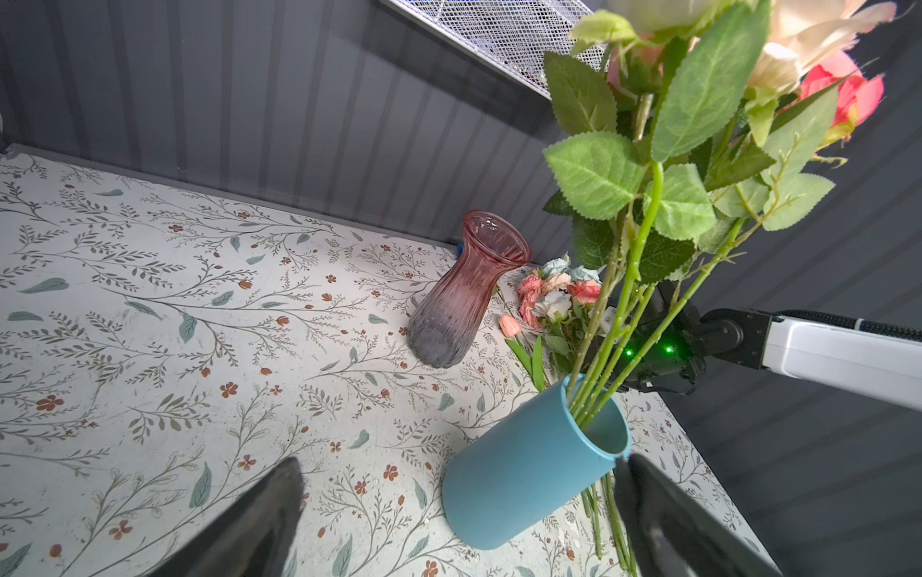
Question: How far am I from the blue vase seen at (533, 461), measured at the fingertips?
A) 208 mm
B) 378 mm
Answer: A

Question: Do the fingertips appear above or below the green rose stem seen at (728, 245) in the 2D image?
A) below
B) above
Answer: A

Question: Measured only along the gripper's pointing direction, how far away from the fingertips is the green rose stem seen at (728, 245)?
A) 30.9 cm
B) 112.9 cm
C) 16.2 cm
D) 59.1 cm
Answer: C

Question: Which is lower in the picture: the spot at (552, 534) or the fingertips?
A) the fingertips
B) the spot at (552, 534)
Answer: B

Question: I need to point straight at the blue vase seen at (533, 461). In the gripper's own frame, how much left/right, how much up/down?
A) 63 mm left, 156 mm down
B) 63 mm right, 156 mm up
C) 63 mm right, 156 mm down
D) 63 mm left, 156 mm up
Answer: C

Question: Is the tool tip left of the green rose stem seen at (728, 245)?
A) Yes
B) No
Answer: A

